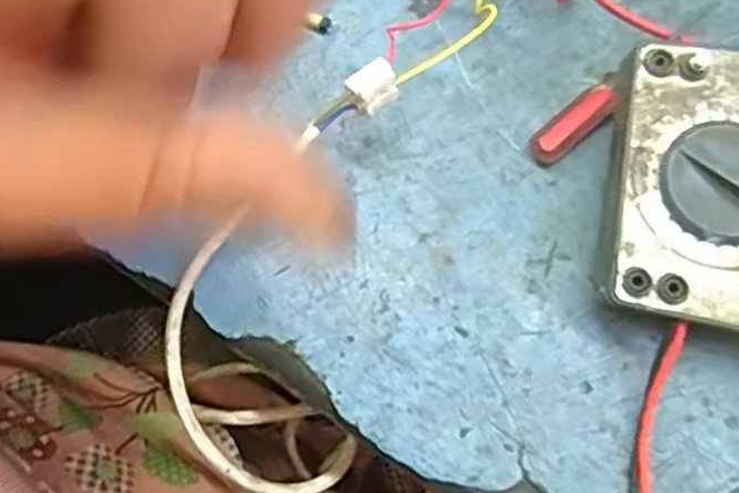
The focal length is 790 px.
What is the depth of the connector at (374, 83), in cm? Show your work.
Edges: (349, 93), (391, 64)
Actual size ≈ 2.2 cm
Size in pixels = √((391 - 349)² + (93 - 64)²) = 51 px
Distance = focal length · actual size / size in pixels = 790 · 2.2 / 51 = 34.1 cm
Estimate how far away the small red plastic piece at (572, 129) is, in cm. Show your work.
Edges: (533, 159), (614, 89)
Actual size ≈ 4.9 cm
Size in pixels = √((614 - 533)² + (159 - 89)²) = 107 px
Distance = focal length · actual size / size in pixels = 790 · 4.9 / 107 = 36.2 cm
